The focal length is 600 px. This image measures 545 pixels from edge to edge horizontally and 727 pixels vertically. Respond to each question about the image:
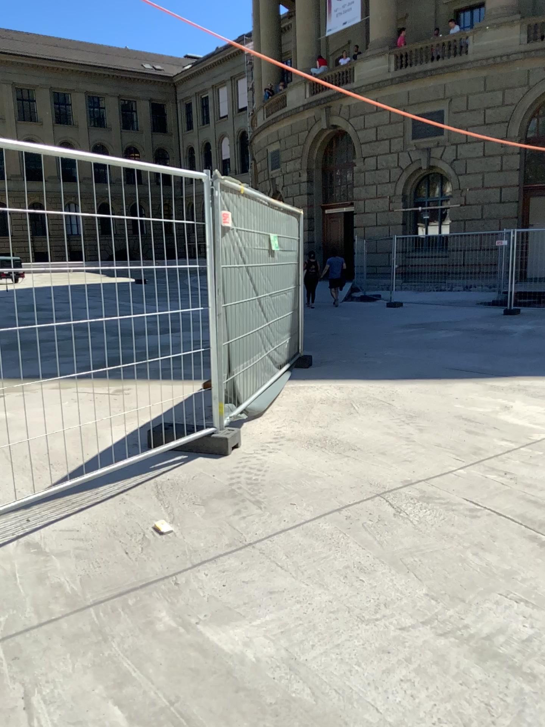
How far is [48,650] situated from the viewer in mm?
2250

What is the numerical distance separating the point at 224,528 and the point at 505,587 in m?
1.40

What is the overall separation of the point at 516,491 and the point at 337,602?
166 cm

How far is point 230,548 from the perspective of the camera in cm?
299

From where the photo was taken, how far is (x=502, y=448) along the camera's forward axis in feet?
14.4

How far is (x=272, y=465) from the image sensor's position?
4.12 m

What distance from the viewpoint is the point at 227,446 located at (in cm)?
449

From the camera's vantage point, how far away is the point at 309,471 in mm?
3998

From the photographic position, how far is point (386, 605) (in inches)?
97.9

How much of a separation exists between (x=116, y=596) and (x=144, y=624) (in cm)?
26

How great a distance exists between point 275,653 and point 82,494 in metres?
1.91

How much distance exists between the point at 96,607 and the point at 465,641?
147 cm

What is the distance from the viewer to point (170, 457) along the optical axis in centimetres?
425

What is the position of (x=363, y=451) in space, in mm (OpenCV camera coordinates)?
(651, 655, 4379)

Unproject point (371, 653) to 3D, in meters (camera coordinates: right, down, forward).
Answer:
(0.36, 1.06, 2.20)

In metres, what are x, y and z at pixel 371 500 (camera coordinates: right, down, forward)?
(0.57, 0.81, 3.52)

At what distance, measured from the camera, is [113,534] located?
3.15 meters
